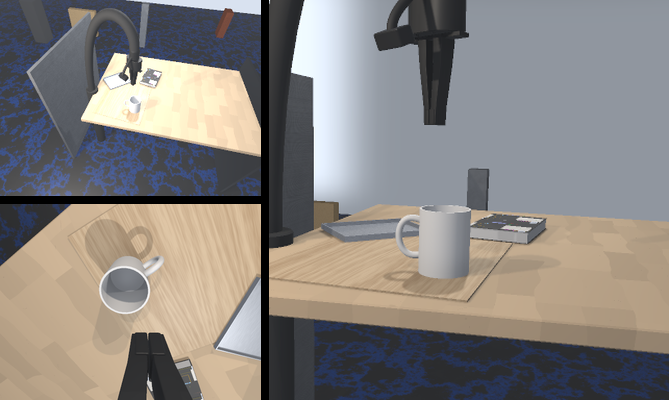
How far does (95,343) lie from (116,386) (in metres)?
0.164

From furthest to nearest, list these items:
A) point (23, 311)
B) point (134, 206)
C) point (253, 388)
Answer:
point (253, 388) → point (23, 311) → point (134, 206)

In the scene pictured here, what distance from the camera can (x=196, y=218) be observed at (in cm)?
27.6

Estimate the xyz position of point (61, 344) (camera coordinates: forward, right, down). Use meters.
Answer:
(0.407, -0.178, 0.110)

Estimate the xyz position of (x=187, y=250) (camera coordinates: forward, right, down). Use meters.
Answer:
(0.298, 0.109, -0.096)

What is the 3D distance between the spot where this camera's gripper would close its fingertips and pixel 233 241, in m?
0.282

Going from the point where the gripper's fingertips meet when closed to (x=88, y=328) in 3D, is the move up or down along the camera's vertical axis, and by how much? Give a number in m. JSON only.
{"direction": "down", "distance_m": 0.031}

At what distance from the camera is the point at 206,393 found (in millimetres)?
461

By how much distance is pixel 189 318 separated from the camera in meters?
0.357

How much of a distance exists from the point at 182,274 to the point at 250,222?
0.140 m

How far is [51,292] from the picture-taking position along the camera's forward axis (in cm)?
34.8

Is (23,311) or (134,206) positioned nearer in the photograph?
(134,206)

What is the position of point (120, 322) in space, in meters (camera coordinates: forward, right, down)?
(0.372, -0.022, 0.048)

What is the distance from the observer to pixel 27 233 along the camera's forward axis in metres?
0.972

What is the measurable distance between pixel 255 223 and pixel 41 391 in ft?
2.227

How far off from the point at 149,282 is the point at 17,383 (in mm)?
499

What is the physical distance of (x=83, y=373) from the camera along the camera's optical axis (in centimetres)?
44.8

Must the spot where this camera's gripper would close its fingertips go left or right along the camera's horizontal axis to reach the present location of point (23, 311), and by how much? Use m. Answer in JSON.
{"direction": "left", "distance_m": 0.266}

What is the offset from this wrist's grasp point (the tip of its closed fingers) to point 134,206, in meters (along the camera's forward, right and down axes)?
(0.150, -0.005, -0.199)

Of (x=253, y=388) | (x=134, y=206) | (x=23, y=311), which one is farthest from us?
(x=253, y=388)

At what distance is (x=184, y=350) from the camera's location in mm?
395

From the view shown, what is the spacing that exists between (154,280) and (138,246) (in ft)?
0.246

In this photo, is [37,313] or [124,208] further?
[37,313]

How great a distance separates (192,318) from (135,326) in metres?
0.131

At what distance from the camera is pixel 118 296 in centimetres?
29.9

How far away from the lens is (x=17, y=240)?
3.259 feet

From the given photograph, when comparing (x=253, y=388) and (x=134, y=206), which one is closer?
(x=134, y=206)
